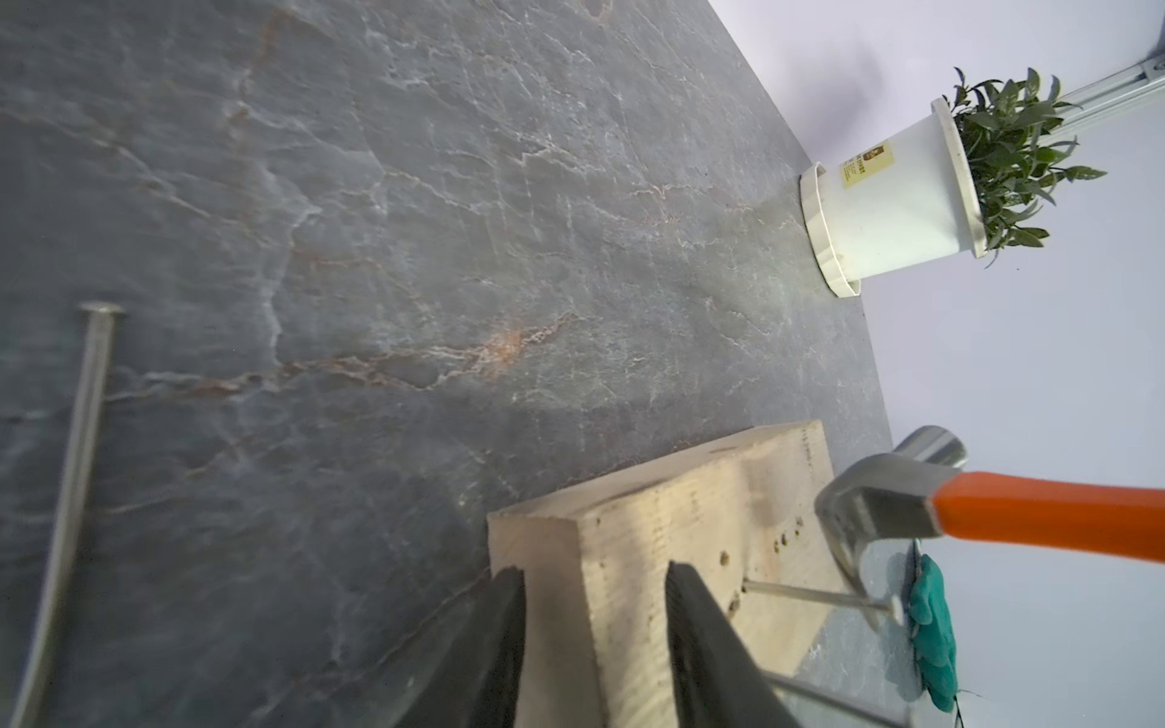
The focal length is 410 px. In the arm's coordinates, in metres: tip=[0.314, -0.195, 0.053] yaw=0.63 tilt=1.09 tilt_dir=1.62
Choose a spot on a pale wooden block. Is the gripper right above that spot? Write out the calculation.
Pale wooden block: at (713, 506)
Going straight down, the gripper lands at: (588, 590)
Error right in the picture ~ 0.053 m
Error up in the picture ~ 0.018 m
Picture right, in the arm's axes = (cos(yaw), sin(yaw)) = (cos(0.63), sin(0.63)) = (0.808, 0.589)
Picture up, in the arm's axes = (-sin(yaw), cos(yaw)) = (-0.589, 0.808)
Move = error right * picture right + error up * picture up = 0.053 * (0.808, 0.589) + 0.018 * (-0.589, 0.808) = (0.032, 0.046) m
Goal = tip + move = (0.314, -0.195) + (0.032, 0.046) = (0.346, -0.149) m
Length of the move = sqrt(0.032**2 + 0.046**2) = 0.056 m
Lined up (within 0.02 m)? 0.056 >= 0.02, so no
